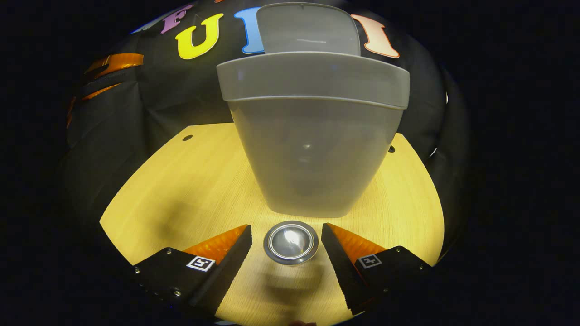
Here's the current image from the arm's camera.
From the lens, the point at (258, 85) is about 0.090 metres away.
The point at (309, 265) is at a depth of 0.189 metres.
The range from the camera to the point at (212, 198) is 0.296 metres.
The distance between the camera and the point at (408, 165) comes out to 0.349 metres.
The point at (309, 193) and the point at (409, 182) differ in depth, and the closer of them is the point at (309, 193).
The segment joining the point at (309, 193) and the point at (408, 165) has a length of 0.400 metres.
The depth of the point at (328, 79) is 0.080 metres.
